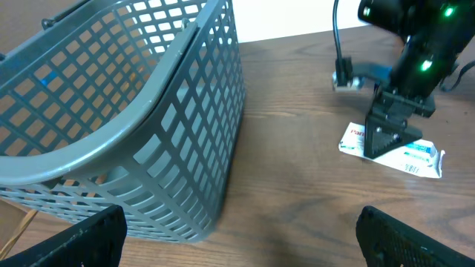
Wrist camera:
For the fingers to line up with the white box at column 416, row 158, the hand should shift 10.5 inches to the right.
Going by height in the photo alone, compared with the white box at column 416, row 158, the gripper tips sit lower.
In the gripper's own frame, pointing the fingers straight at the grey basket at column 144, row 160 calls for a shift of 3.2 inches to the left and 1.5 inches down.
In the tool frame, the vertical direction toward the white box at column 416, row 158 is down.
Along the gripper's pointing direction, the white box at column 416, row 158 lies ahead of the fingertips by 9.3 inches.
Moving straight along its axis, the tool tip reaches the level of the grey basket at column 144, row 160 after 4.1 inches.
